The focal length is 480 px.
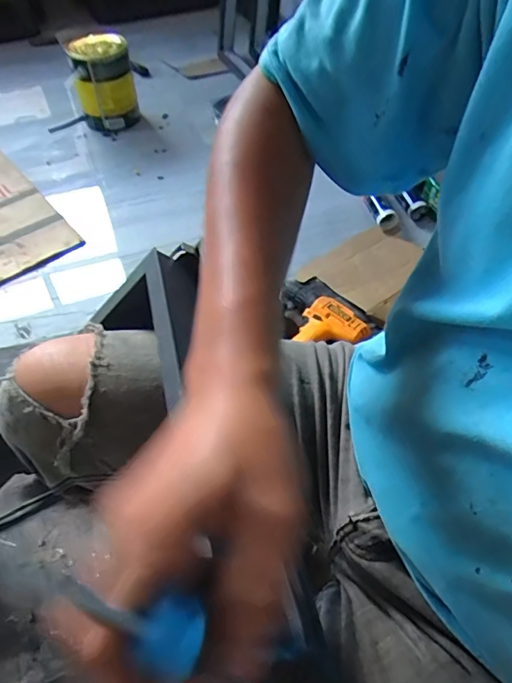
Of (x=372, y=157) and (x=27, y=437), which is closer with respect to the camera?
(x=372, y=157)

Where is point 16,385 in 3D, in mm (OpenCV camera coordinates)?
(-192, 35, 388)

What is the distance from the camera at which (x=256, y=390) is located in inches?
8.72

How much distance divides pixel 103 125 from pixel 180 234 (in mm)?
518

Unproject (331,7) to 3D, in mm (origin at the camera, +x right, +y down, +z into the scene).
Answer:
(43, -188, 273)

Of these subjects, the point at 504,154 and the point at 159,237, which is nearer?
the point at 504,154

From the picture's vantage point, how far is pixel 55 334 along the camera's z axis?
3.020 ft

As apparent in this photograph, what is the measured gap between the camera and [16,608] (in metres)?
0.635

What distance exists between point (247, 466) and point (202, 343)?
0.269 ft

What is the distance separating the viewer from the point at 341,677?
291 millimetres

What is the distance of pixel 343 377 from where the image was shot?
0.427 meters

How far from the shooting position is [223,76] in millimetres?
1533

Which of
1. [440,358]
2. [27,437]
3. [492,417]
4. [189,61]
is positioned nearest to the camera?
[492,417]

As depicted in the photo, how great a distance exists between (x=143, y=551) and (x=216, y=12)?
1919mm

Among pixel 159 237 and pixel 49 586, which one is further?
pixel 159 237

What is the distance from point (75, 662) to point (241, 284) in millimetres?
591

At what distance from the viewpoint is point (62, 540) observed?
0.683 metres

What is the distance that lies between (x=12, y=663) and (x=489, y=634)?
59.5 cm

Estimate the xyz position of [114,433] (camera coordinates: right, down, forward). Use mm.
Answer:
(-111, 72, 377)

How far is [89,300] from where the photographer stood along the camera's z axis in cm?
97.1

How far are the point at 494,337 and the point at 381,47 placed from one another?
0.168 metres

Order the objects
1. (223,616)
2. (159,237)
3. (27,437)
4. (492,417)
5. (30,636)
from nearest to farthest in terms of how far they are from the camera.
1. (223,616)
2. (492,417)
3. (27,437)
4. (30,636)
5. (159,237)

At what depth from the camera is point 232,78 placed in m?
1.570
